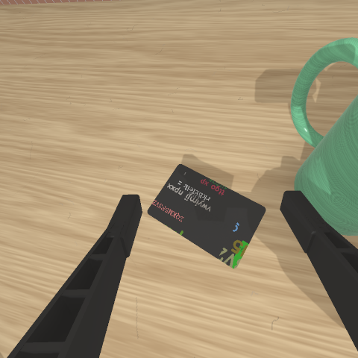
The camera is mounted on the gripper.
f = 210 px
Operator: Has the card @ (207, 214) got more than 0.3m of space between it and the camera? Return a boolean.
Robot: False
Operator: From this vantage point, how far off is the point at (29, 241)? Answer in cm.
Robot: 19.8cm
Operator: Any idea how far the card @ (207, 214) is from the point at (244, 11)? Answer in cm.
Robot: 25.7cm
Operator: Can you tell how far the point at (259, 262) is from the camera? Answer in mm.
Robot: 152mm
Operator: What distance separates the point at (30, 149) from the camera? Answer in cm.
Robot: 23.9cm
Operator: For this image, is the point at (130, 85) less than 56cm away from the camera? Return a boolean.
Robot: True
